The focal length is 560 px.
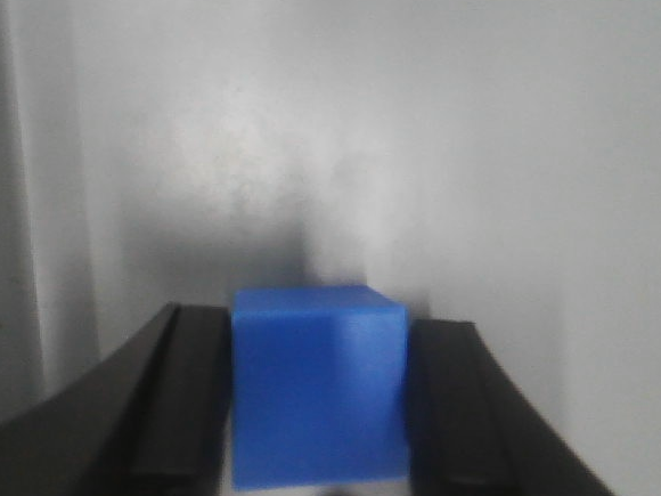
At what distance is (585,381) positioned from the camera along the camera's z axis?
0.529 ft

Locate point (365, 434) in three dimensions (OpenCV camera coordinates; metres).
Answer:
(0.007, 0.035, 0.109)

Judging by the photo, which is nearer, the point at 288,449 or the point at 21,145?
the point at 288,449

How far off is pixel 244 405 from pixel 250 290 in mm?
37

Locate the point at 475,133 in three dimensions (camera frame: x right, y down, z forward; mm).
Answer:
(38, -30, 148)

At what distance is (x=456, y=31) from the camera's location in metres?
0.15

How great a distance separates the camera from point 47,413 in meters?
0.07

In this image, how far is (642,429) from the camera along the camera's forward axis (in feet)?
0.55

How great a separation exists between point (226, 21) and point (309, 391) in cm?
9.4

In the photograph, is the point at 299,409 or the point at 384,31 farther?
the point at 384,31

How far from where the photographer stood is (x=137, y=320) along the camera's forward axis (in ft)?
0.46

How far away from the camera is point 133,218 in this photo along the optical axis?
0.458 ft

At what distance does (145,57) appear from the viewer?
138 millimetres

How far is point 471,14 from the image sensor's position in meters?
0.15

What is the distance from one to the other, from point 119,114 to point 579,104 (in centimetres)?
11.9

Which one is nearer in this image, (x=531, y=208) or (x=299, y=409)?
(x=299, y=409)

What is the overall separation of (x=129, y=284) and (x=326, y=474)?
6.7 cm

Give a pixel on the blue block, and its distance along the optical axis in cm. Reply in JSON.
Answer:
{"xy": [319, 399], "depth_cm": 10.7}
